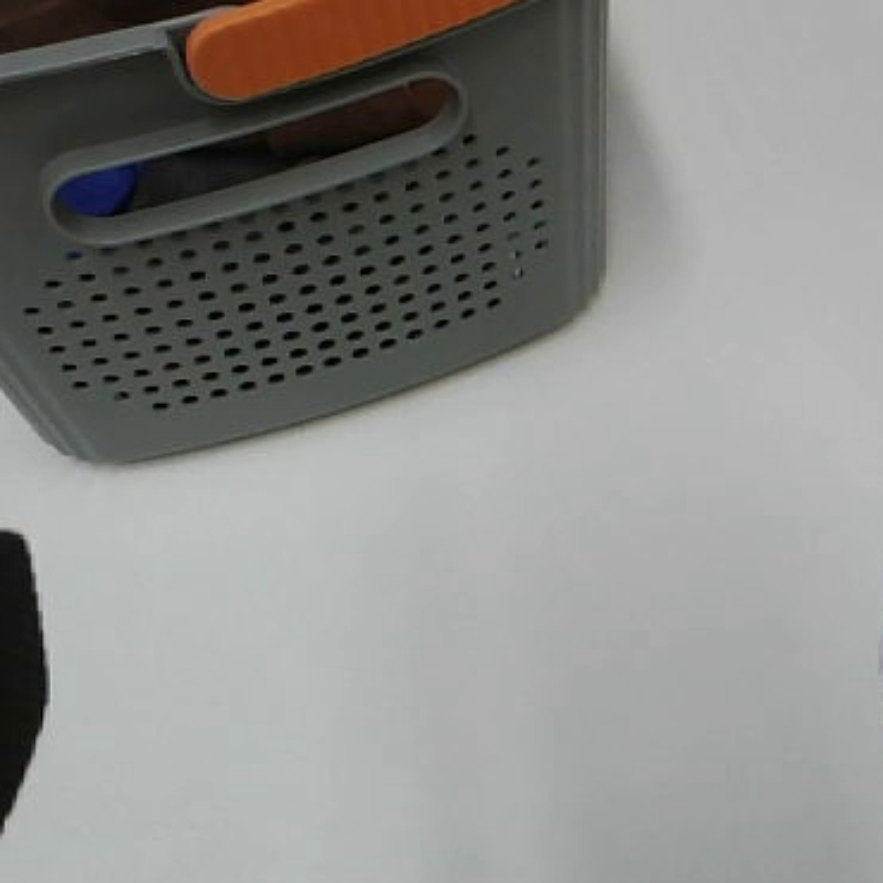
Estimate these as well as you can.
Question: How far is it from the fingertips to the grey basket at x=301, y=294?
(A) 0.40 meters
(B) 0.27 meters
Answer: B

